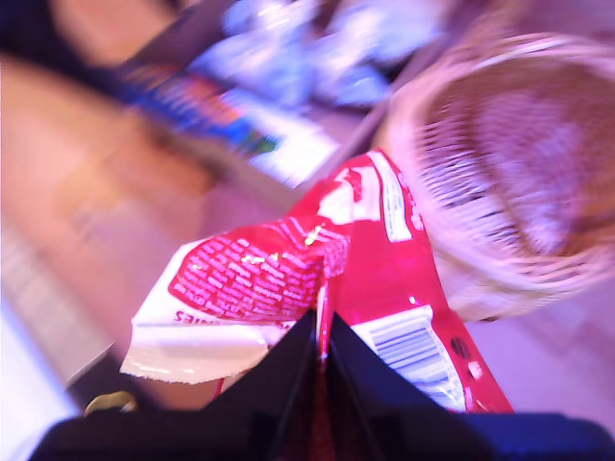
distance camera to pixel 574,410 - 13 inches
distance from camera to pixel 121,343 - 13 inches
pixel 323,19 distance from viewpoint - 17 inches
